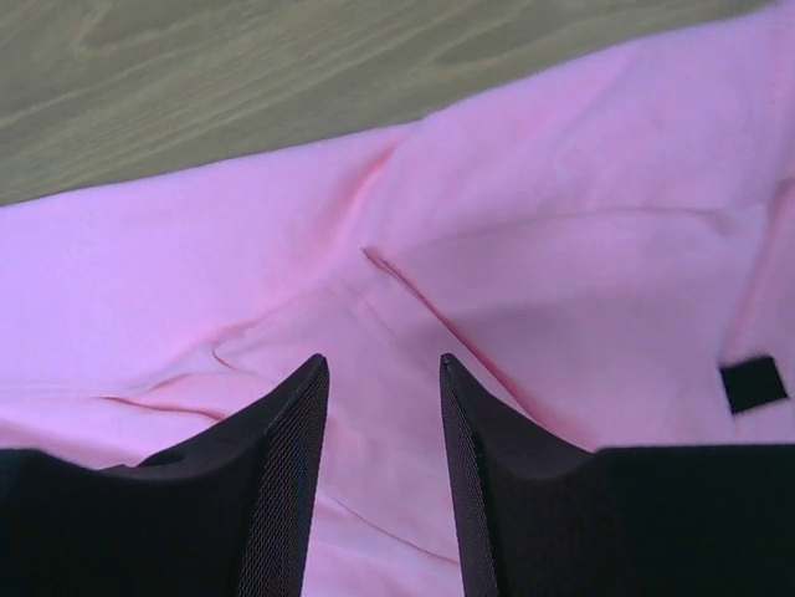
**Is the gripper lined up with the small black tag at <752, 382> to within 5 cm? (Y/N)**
N.

